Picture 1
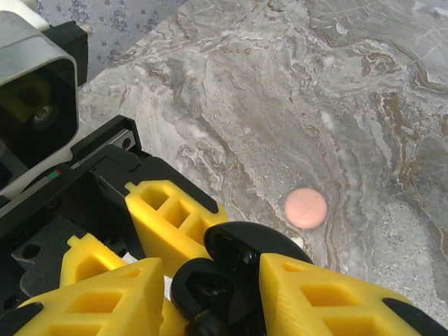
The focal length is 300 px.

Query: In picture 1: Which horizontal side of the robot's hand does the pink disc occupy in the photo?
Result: Right
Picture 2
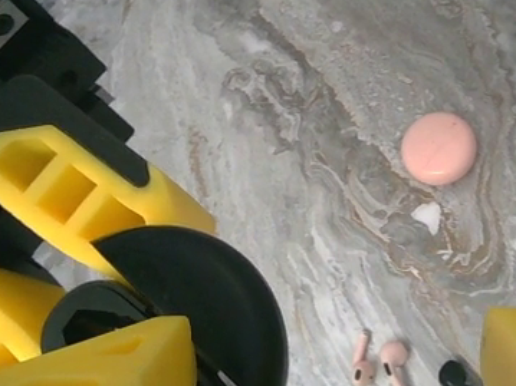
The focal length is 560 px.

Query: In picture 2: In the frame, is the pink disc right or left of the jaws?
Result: Right
